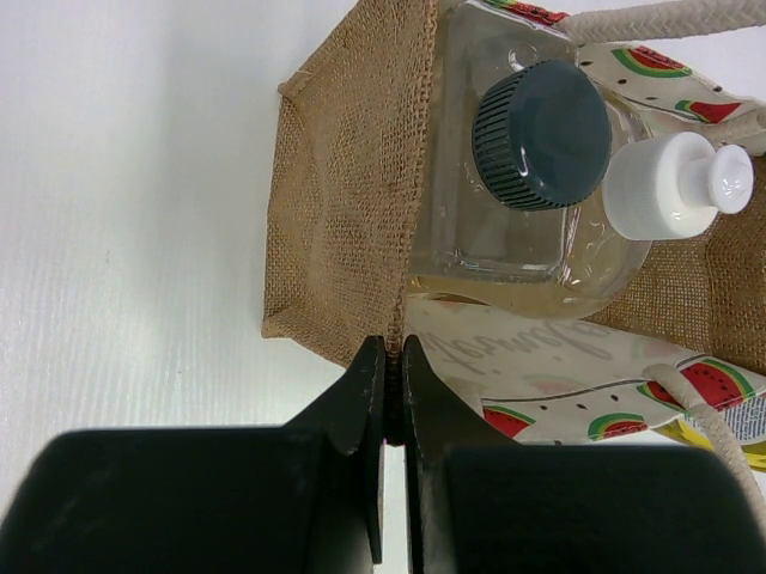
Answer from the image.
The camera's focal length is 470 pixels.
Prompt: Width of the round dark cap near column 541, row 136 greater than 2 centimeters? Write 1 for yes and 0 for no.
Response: 1

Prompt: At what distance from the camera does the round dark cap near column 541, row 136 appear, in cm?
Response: It's 11.1 centimeters away.

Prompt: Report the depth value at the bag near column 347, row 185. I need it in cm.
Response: I'd estimate 16.6 centimeters.

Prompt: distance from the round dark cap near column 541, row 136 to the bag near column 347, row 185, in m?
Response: About 0.075 meters.

